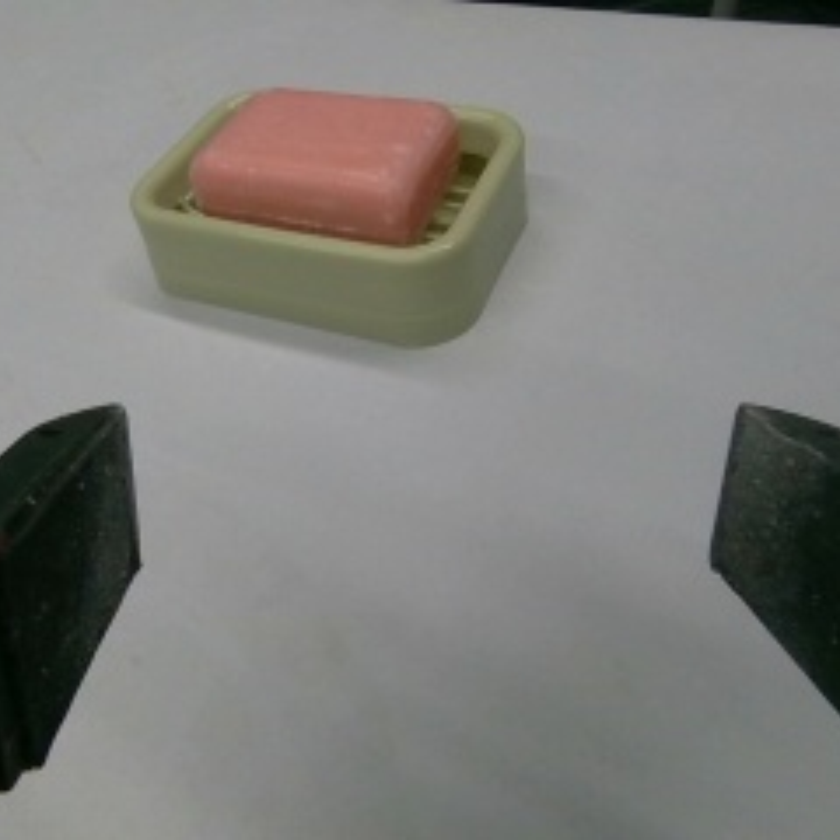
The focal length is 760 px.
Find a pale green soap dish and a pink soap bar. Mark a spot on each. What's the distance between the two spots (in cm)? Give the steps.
Pale green soap dish: pixel (404, 295), depth ≈ 22.3 cm
Pink soap bar: pixel (330, 166), depth ≈ 23.0 cm
Offset across the image ≈ 4.6 cm
Depth offset = 23.0 - 22.3 = 0.7 cm
Distance = √(offset across the image² + depth offset²) = √(4.6² + 0.7²) = 4.7 cm
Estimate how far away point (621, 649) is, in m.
0.170
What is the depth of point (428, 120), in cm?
23.7
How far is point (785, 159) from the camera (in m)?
0.270
